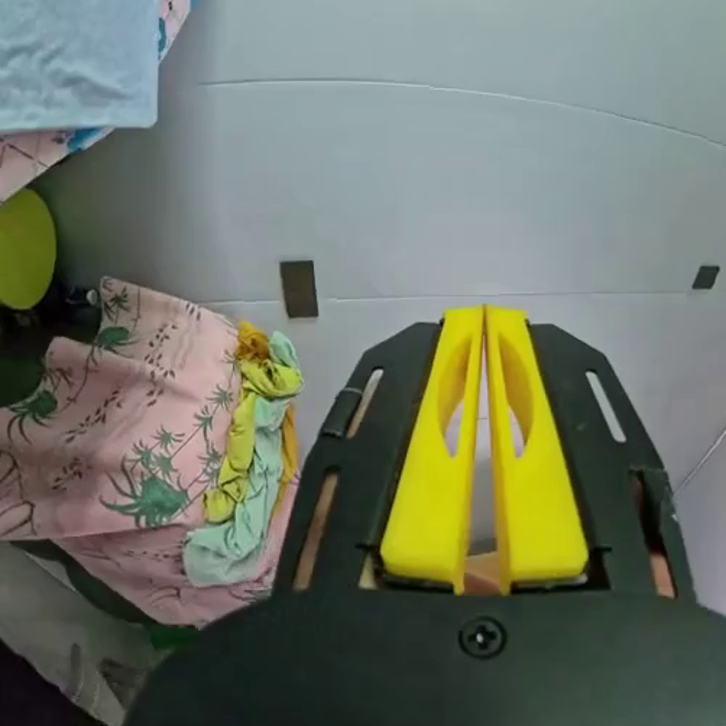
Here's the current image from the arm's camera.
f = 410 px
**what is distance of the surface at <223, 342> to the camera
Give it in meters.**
About 1.61 metres

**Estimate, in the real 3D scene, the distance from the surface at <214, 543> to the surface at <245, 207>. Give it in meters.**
About 1.15 metres

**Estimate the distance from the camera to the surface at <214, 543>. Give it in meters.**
About 1.38 metres

